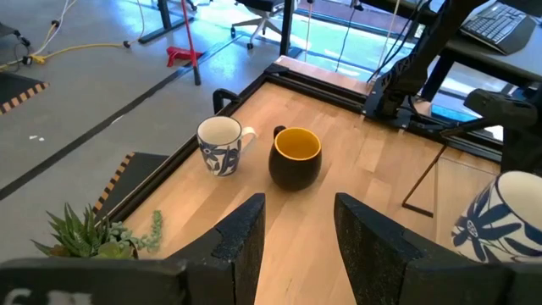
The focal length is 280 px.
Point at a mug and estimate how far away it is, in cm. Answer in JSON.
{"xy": [221, 132], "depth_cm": 54.2}
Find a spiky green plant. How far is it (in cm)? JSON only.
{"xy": [81, 236], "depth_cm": 37.4}
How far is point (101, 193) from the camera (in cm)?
153.6
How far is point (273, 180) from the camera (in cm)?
59.4
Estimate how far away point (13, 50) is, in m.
2.451
